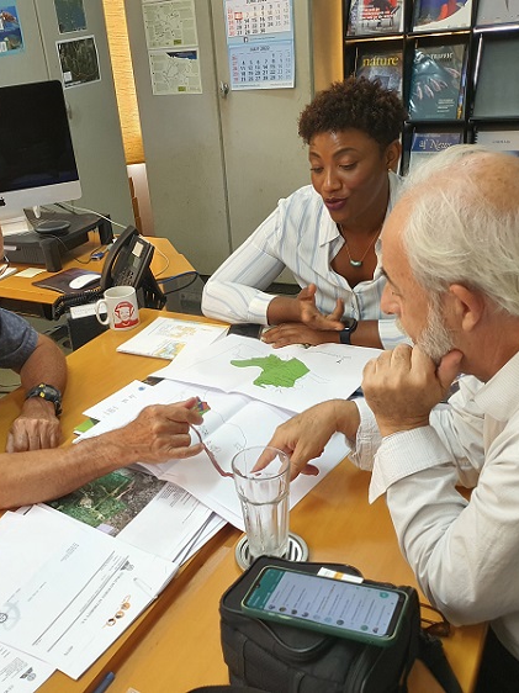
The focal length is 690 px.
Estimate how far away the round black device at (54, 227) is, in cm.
227.6
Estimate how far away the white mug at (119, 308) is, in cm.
177.0
